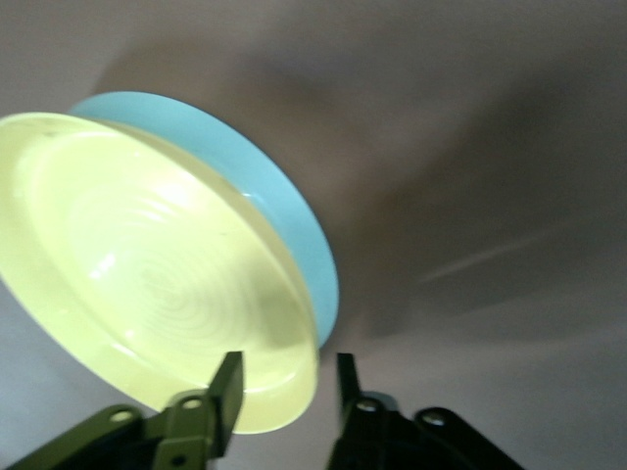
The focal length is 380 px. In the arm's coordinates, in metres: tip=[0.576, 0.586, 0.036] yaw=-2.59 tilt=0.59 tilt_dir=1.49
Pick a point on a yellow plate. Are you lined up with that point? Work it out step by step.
Yellow plate: pixel (135, 255)
Going straight down, the gripper lands at: (304, 347)
Gap right in the image: about -0.091 m
Gap up in the image: about 0.029 m
Image right, in the arm's axes = (cos(yaw), sin(yaw)) = (cos(-2.59), sin(-2.59)) = (-0.852, -0.524)
Image up, in the arm's axes = (-sin(yaw), cos(yaw)) = (0.524, -0.852)
Move = gap right * image right + gap up * image up = -0.091 * (-0.852, -0.524) + 0.029 * (0.524, -0.852) = (0.093, 0.023) m
Goal = tip + move = (0.576, 0.586) + (0.093, 0.023) = (0.669, 0.609) m
Length of the move = sqrt(0.093^2 + 0.023^2) = 0.096 m
Lined up (within 0.02 m)? 0.096 >= 0.02, so no
